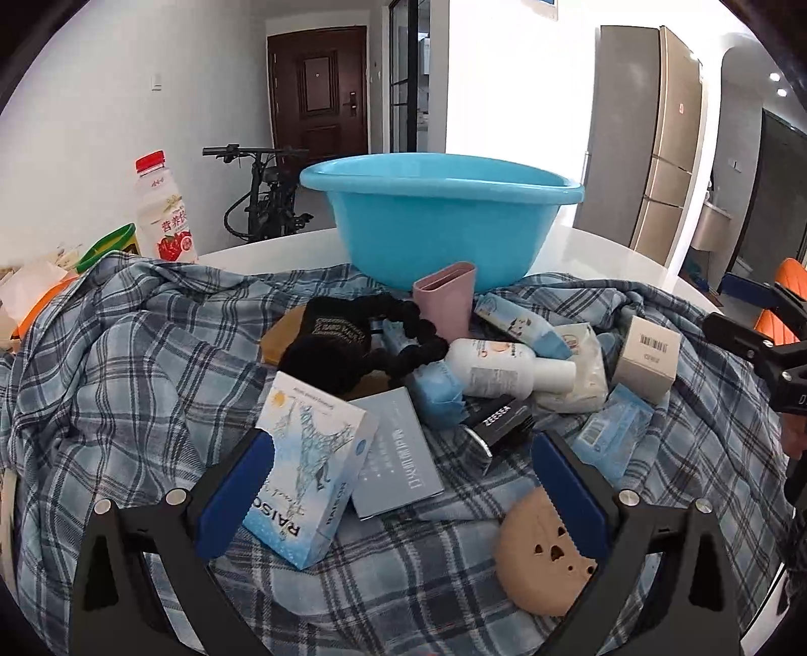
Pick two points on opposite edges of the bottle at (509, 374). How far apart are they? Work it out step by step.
Real size ~ 3.3 cm
Opposite edges: (508, 394), (512, 343)
Size in pixels = sqrt((512 - 508)**2 + (394 - 343)**2) = 51 px
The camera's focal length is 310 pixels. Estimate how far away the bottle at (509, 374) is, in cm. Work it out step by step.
Distance from the camera = focal length * real size / size in pixels = 310 * 3.3 / 51 = 20.1 cm
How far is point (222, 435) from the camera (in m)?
0.169
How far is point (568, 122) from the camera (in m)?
1.269
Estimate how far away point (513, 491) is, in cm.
15.9
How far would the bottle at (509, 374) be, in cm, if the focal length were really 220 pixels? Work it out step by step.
Distance from the camera = focal length * real size / size in pixels = 220 * 3.3 / 51 = 14.2 cm
